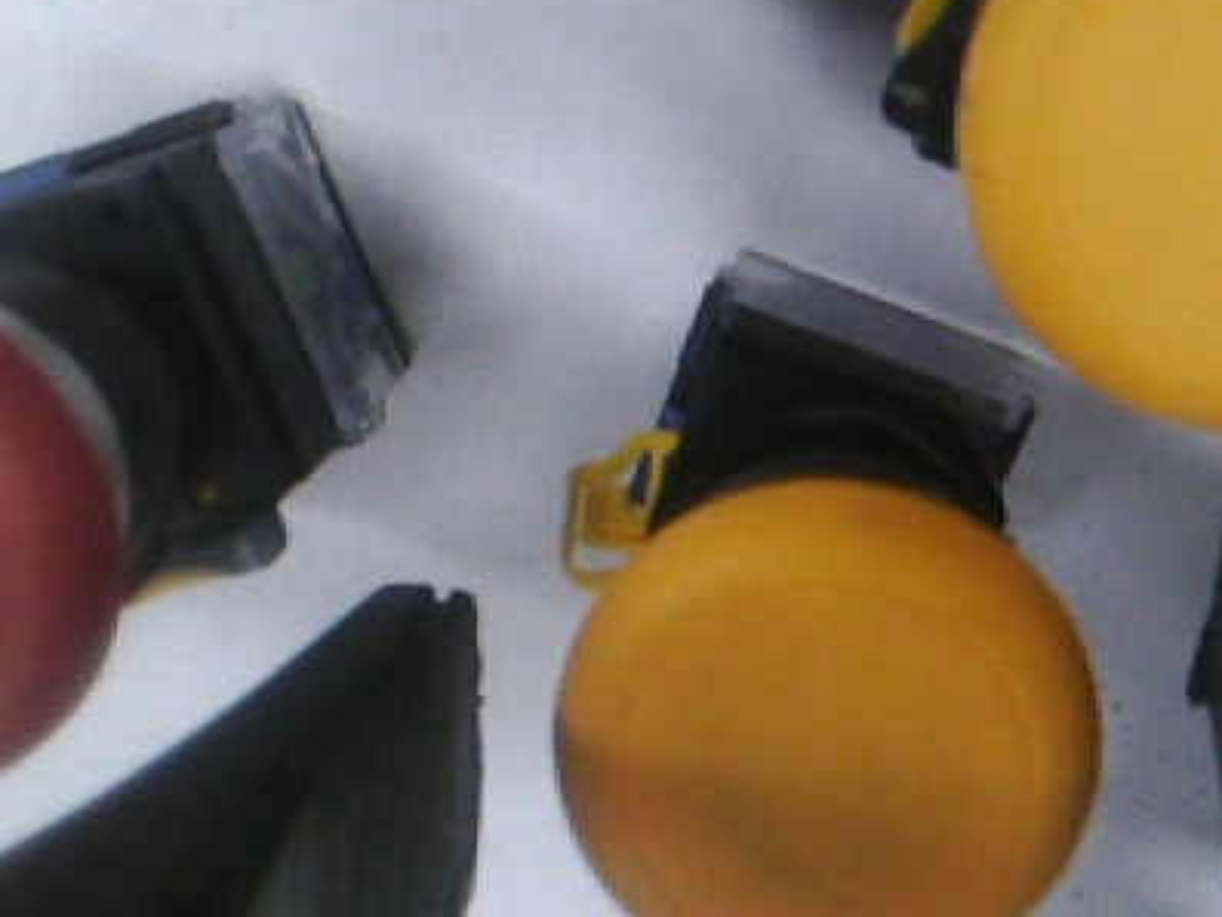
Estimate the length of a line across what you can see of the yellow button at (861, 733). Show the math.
Real size ≈ 3.8 cm
Opposite edges: (558, 733), (1097, 733)
Size in pixels = 1097 - 558 = 539 px
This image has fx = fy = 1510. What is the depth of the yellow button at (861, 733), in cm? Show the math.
Depth = focal length × real size / size in pixels = 1510 × 3.8 / 539 = 10.6 cm
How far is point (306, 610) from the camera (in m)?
0.184
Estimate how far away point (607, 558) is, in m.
0.145
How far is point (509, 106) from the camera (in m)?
0.168
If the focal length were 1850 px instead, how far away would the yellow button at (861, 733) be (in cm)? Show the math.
Depth = focal length × real size / size in pixels = 1850 × 3.8 / 539 = 13.0 cm
